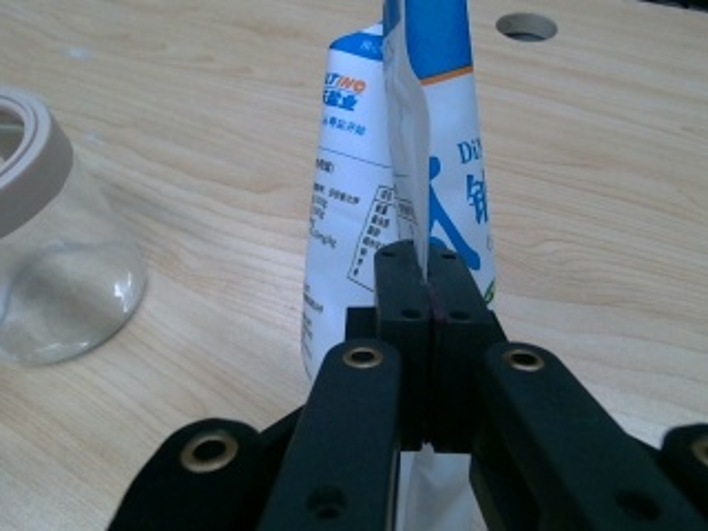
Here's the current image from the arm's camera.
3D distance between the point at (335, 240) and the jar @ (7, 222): 11.3 centimetres
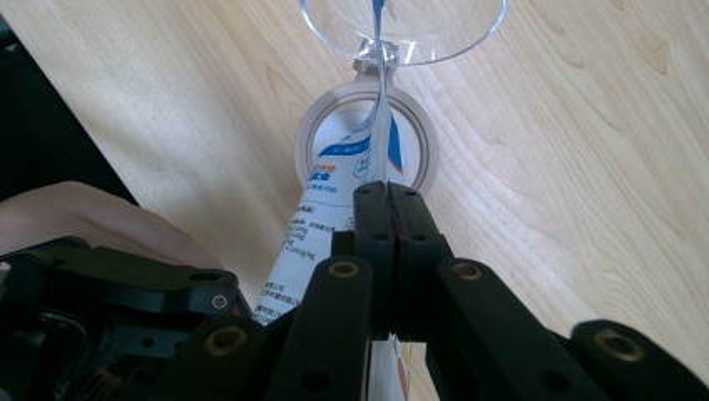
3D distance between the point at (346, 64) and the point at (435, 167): 13.3 centimetres
